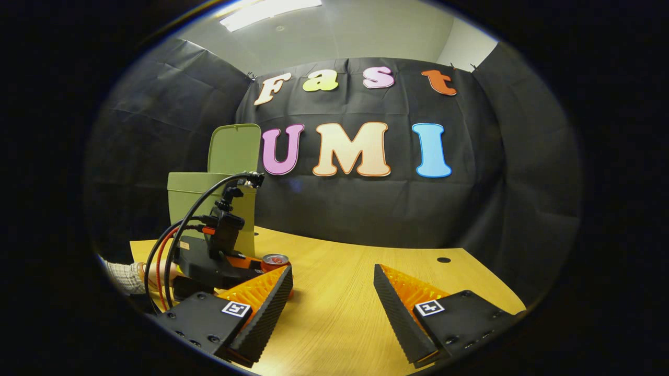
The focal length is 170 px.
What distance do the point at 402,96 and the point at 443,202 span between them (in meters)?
0.661

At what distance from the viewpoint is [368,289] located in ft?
1.168

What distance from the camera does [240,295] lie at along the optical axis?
79 mm

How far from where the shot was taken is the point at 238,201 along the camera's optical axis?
13.87 inches

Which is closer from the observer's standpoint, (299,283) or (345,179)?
(299,283)

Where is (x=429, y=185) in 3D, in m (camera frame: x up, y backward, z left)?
(0.036, -0.662, -0.427)

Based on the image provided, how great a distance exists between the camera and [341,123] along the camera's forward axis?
0.809 meters

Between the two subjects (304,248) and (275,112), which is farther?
(275,112)

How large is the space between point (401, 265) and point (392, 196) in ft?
1.142

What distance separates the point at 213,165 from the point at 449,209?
38.52 inches

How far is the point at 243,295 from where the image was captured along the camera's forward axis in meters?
0.080

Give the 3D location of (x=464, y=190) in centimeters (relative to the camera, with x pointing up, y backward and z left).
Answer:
(0.9, -59.9, -60.5)

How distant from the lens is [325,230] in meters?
0.827

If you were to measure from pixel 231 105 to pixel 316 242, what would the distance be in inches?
52.66

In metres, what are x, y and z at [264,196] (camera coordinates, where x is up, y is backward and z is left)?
(-0.024, -0.959, 0.436)

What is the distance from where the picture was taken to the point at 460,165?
0.607 m

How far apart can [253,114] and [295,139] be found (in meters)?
0.544

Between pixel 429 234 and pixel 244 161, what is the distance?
0.827 metres

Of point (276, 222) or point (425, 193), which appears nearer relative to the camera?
point (425, 193)

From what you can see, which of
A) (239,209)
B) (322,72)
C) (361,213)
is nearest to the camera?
(239,209)

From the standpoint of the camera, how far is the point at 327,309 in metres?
0.268

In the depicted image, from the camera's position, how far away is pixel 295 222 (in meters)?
0.888

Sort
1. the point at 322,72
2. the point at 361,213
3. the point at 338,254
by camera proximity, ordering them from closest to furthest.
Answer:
the point at 338,254
the point at 361,213
the point at 322,72
